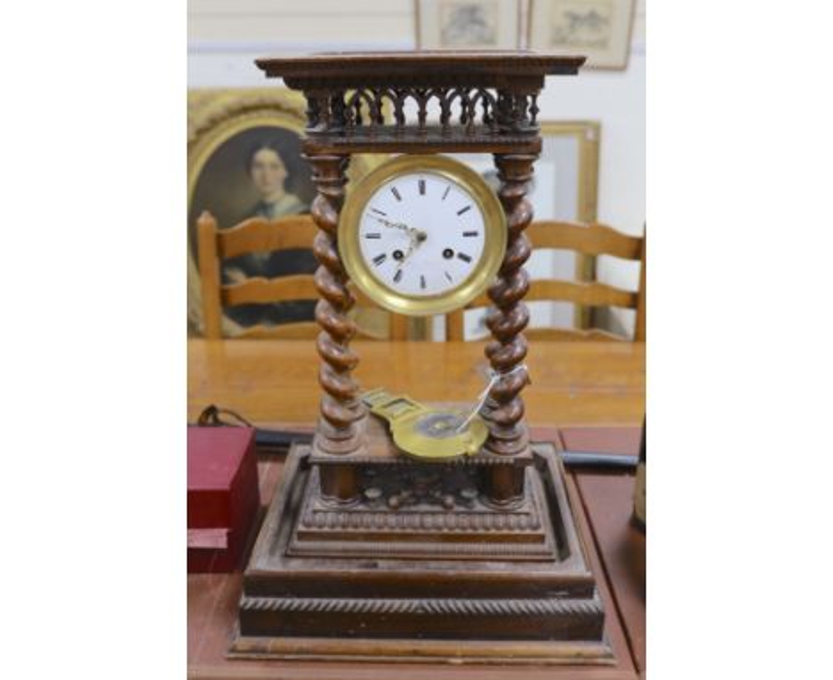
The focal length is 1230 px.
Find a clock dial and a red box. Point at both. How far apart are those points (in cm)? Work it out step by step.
Clock dial: at (422, 235), depth ≈ 97.7 cm
Red box: at (221, 497), depth ≈ 103.0 cm
Gap in the image plane ≈ 27.2 cm
Depth gap = 103.0 − 97.7 = 5.3 cm
Distance = √(gap in the image plane² + depth gap²) = √(27.2² + 5.3²) = 27.7 cm
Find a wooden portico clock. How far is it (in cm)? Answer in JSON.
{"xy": [390, 458], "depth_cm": 100.7}
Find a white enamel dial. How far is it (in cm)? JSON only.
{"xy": [422, 234], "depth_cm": 97.7}
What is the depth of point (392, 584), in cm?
98.8
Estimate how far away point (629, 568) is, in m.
1.044
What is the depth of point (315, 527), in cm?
101.1
